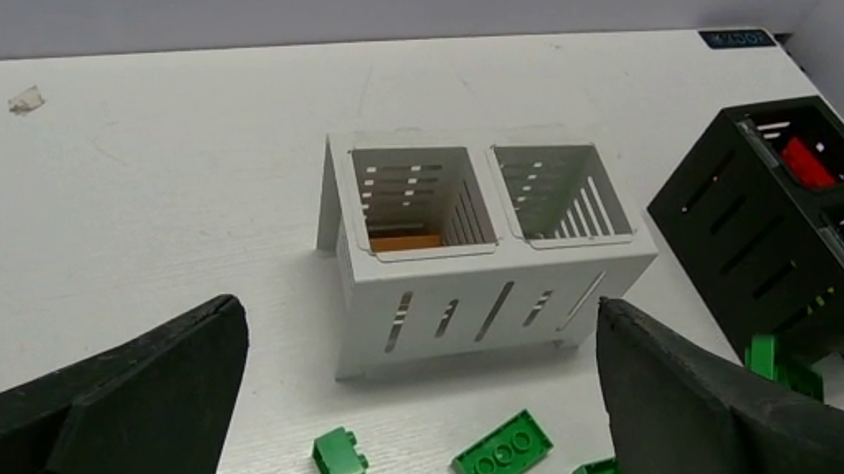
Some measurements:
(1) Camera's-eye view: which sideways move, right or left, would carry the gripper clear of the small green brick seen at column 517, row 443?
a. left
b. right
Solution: a. left
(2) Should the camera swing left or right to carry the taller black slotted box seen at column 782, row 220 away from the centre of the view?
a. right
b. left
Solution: b. left
